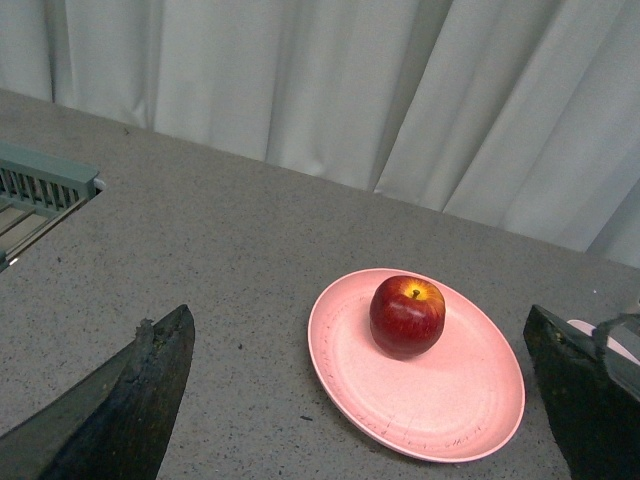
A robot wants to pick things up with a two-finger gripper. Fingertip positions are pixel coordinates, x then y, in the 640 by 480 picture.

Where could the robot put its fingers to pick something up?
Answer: [[366, 294], [446, 339]]

